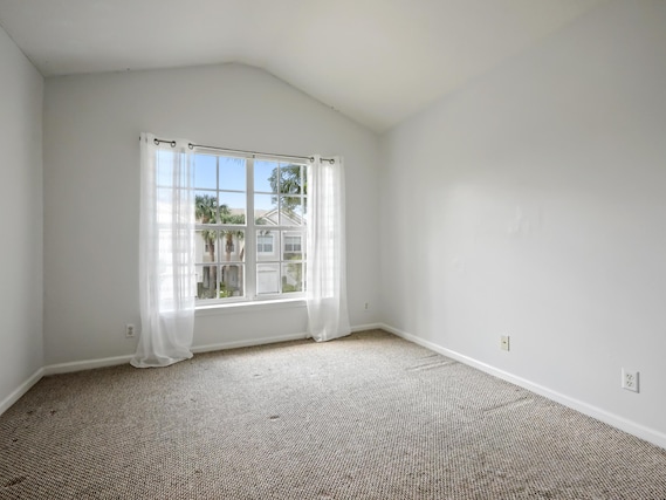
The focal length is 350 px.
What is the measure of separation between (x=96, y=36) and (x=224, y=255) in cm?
209

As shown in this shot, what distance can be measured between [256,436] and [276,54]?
3346 millimetres

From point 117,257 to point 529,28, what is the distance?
3.75 m

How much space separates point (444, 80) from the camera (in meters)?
3.13

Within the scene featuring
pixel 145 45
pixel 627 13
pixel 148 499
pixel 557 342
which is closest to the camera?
pixel 148 499

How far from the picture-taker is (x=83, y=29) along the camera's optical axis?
97.1 inches

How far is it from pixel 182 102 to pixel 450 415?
3.57 m

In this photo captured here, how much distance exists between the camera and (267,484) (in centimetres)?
162

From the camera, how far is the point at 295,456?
183 cm

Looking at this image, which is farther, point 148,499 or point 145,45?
point 145,45

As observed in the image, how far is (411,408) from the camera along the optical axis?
234 centimetres

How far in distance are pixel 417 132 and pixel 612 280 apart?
7.62ft

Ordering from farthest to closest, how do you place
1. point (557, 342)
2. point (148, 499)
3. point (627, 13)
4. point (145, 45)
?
1. point (145, 45)
2. point (557, 342)
3. point (627, 13)
4. point (148, 499)

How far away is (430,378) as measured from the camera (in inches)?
112

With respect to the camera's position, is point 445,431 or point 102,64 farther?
point 102,64

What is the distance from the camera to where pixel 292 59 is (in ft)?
11.5

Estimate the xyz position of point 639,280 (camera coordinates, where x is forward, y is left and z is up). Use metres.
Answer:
(1.98, -1.74, -0.17)

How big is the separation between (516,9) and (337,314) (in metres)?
3.12

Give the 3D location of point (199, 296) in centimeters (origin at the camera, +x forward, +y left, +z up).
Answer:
(367, 139, -49)

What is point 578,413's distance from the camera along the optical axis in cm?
224

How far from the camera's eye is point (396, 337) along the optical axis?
13.2 ft

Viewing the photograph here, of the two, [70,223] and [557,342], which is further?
[70,223]

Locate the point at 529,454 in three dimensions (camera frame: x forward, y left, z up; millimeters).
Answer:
(1809, -1019, -1061)
